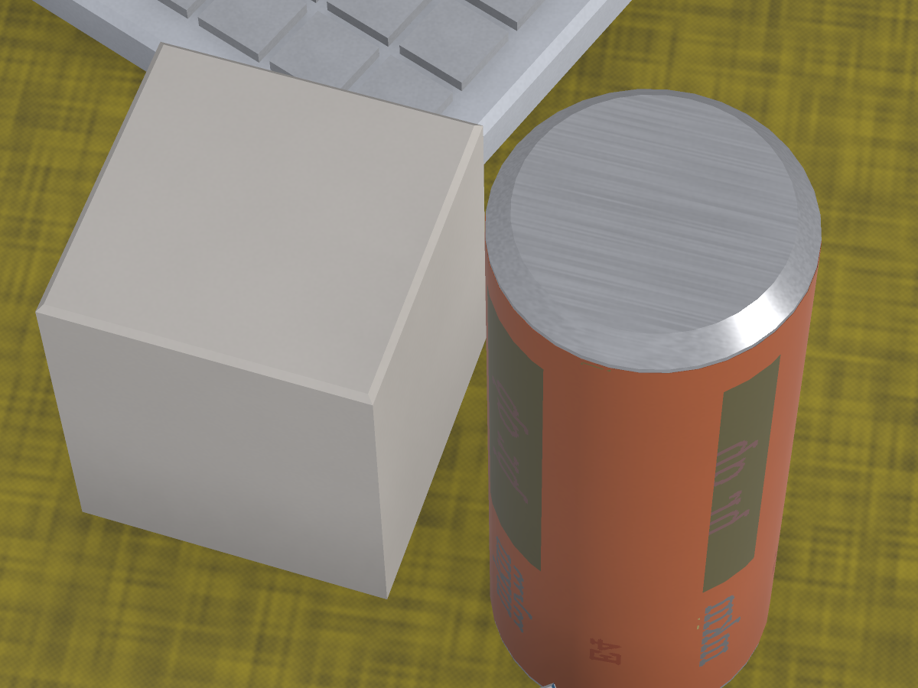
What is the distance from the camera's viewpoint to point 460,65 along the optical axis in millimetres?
679

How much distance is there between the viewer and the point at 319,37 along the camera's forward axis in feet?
2.242

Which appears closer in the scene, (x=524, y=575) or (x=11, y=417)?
(x=524, y=575)

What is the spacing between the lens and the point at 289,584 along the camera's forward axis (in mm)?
637

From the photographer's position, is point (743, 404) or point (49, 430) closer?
point (743, 404)

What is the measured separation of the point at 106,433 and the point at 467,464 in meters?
0.077

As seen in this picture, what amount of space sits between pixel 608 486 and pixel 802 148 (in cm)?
16.5

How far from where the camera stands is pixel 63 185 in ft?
2.250

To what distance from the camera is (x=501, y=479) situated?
0.571 m

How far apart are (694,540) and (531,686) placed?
0.077m

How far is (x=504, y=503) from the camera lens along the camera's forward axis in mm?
576

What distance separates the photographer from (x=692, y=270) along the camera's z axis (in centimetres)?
51.4

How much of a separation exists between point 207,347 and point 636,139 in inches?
3.66

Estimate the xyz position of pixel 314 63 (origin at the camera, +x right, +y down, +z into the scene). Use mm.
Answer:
(-30, -58, 680)

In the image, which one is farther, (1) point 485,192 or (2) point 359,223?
(1) point 485,192

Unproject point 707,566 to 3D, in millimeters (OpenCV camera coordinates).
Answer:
(43, 38, 570)

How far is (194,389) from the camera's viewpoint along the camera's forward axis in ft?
1.925
